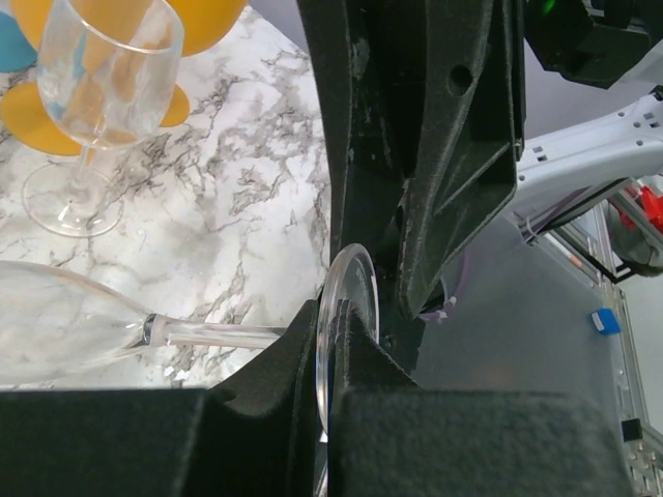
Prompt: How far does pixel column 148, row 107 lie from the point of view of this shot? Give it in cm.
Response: 26.2 cm.

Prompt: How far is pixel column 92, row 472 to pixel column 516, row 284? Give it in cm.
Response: 69.7 cm.

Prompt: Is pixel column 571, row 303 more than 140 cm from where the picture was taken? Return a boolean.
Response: False

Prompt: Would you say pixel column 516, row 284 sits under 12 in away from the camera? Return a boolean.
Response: False

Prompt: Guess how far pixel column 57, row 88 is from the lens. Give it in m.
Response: 0.244 m.

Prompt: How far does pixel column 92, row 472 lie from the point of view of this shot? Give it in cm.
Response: 3.0 cm.

